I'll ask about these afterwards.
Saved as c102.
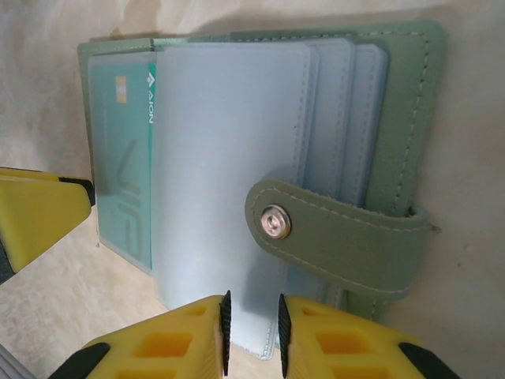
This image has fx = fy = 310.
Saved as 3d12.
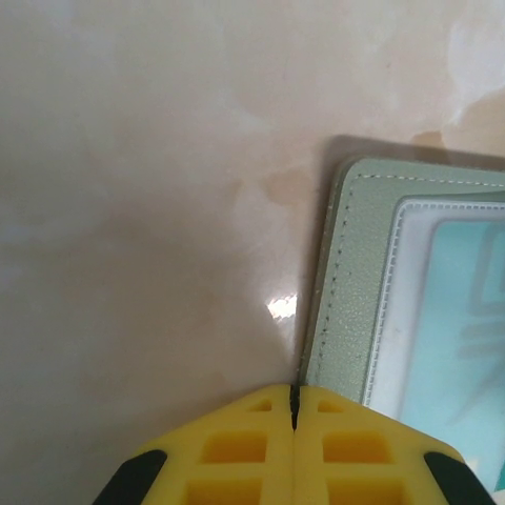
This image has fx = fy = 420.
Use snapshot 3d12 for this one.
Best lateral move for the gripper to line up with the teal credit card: right.
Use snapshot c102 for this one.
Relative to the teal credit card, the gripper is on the right.
